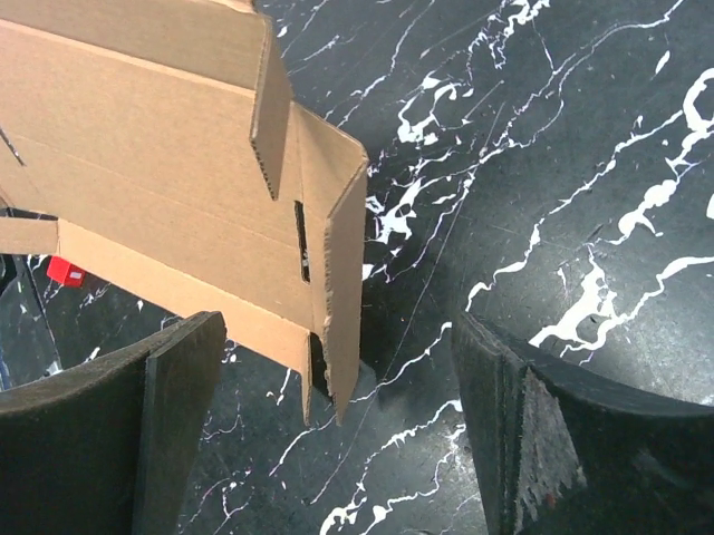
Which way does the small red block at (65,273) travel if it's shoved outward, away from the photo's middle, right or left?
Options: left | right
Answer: left
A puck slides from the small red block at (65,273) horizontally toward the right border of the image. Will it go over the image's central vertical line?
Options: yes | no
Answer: yes
